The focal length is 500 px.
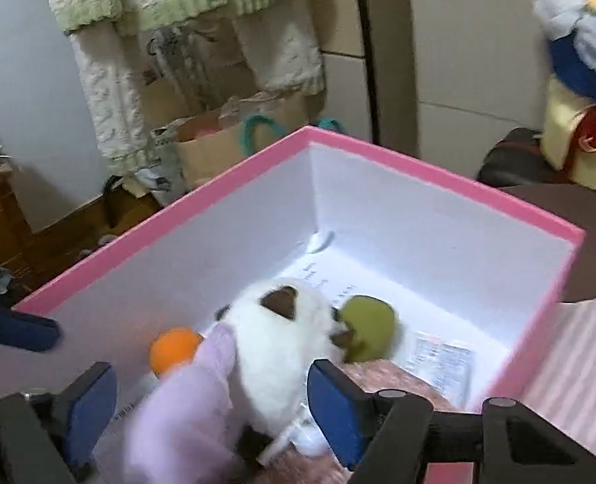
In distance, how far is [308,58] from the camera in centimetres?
120.3

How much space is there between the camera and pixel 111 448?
0.281 meters

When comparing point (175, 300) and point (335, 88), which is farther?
point (335, 88)

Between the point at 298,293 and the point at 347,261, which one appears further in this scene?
the point at 347,261

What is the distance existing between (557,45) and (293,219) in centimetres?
45.3

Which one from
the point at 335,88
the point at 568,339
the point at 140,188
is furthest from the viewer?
the point at 140,188

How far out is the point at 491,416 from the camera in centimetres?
8.8

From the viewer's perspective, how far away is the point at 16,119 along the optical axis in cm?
132.3

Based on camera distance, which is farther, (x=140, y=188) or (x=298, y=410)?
(x=140, y=188)

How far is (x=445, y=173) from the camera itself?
292 mm

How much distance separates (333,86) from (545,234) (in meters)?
1.092

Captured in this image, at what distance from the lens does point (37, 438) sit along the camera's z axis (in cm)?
7.3

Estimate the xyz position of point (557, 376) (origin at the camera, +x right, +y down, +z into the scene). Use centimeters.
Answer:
(17.6, 8.5, 29.5)

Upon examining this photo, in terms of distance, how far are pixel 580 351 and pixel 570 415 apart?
0.170 ft

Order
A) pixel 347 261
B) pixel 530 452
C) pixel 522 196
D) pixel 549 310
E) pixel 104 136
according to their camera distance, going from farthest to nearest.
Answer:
1. pixel 104 136
2. pixel 522 196
3. pixel 347 261
4. pixel 549 310
5. pixel 530 452

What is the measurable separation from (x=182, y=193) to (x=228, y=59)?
40.5 centimetres

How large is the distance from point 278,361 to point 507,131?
0.843 meters

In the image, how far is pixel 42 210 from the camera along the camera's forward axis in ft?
4.902

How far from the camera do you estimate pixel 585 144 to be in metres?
0.622

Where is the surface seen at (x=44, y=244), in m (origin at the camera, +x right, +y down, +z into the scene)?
(-0.813, 0.005, 1.481)

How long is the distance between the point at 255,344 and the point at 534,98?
32.35 inches

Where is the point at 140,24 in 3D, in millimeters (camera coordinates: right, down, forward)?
(-288, -424, 873)

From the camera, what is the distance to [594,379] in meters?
0.286
